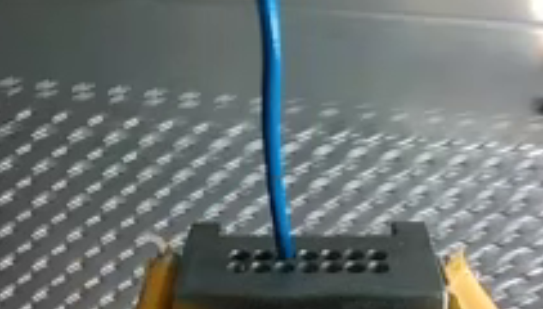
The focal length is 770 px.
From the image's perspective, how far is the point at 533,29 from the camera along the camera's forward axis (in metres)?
0.427

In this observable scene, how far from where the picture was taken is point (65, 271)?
0.470 metres

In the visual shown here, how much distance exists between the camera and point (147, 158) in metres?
0.450

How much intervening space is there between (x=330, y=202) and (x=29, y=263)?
0.184 meters

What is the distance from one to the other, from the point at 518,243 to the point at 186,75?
0.221 m

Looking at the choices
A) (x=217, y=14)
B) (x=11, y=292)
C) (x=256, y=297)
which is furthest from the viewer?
(x=11, y=292)

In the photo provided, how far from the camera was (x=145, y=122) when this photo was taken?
44.4 cm

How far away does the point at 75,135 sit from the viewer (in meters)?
0.447

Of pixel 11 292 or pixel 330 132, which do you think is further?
pixel 11 292

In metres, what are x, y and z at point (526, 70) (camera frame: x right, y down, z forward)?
(0.143, -0.047, 0.433)

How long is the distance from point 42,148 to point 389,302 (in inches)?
14.31

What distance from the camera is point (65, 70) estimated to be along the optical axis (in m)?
0.437

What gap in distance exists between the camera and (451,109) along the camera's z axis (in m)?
0.440

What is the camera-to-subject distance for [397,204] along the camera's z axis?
1.499 feet

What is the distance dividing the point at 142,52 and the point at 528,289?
0.271 metres

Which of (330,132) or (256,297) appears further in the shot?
(330,132)

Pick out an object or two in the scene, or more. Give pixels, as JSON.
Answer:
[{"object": "blue cable", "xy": [271, 104]}]

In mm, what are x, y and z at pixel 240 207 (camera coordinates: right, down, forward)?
(-18, 31, 458)
